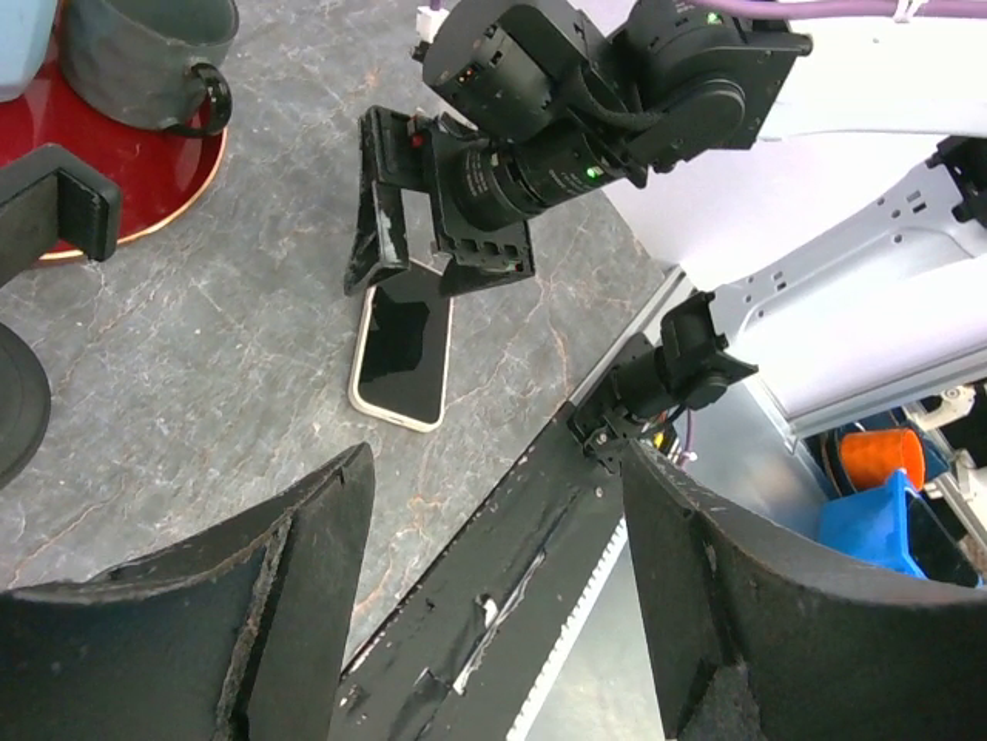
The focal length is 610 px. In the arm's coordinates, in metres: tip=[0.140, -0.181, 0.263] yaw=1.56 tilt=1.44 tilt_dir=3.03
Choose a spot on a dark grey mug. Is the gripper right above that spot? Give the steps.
Dark grey mug: at (147, 62)
Where the gripper would land: (209, 597)
Offset right in the image ≈ -0.120 m
Offset up in the image ≈ 0.283 m
Image right, in the arm's axes = (cos(yaw), sin(yaw)) = (cos(1.56), sin(1.56)) = (0.011, 1.000)
Image up, in the arm's axes = (-sin(yaw), cos(yaw)) = (-1.000, 0.011)
Move = offset right × image right + offset up × image up = -0.120 × (0.011, 1.000) + 0.283 × (-1.000, 0.011) = (-0.284, -0.117) m
Goal = tip + move = (0.140, -0.181) + (-0.284, -0.117) = (-0.144, -0.298) m
Distance to move = √((-0.284)² + (-0.117)²) = 0.307 m
Lined up (within 0.02 m)? 0.307 ≥ 0.02, so no
